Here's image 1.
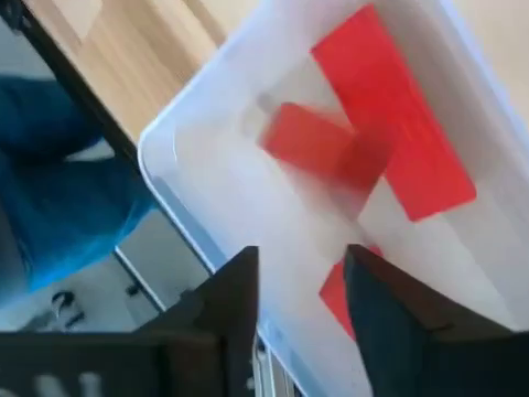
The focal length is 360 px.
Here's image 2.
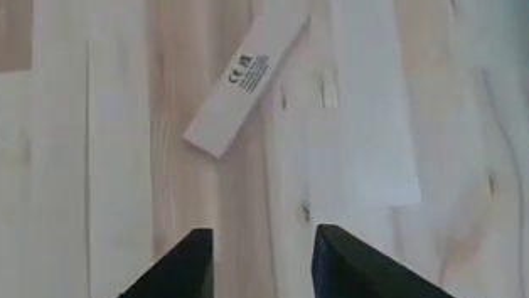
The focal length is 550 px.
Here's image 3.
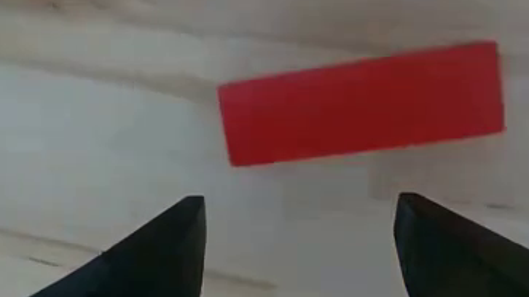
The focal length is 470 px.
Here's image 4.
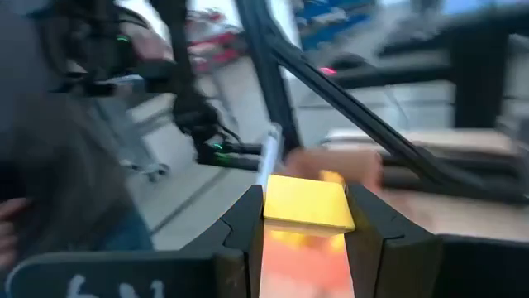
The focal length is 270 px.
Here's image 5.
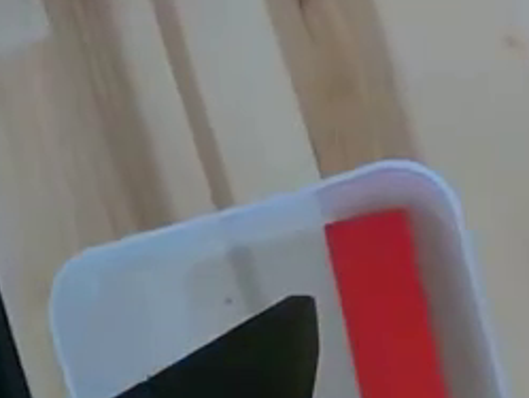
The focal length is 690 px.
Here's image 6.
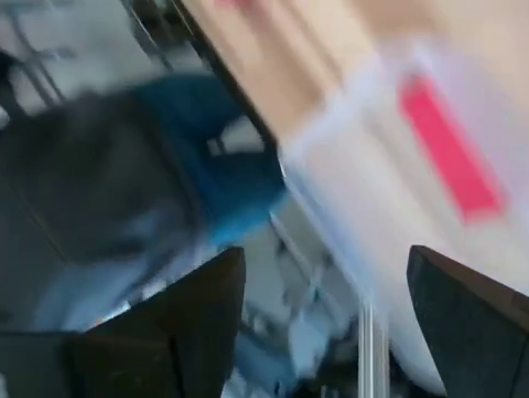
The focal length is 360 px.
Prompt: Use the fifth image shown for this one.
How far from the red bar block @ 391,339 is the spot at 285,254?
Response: ~5.6 centimeters

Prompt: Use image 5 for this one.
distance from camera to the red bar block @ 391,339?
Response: ~24.9 centimeters

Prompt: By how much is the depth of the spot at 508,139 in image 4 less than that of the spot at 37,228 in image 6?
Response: 9.5 centimeters

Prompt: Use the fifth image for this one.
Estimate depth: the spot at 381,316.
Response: ~25.0 centimeters

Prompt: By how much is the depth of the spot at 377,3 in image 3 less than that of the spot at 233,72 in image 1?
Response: 4.6 centimeters

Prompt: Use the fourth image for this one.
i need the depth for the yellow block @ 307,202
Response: ~9.1 centimeters

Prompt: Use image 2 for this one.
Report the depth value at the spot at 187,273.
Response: ~8.2 centimeters

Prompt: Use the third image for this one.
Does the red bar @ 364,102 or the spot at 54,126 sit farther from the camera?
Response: The spot at 54,126

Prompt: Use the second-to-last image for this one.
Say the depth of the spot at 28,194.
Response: ~31.9 centimeters

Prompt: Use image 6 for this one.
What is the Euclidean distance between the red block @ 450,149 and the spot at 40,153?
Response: ~52.6 centimeters

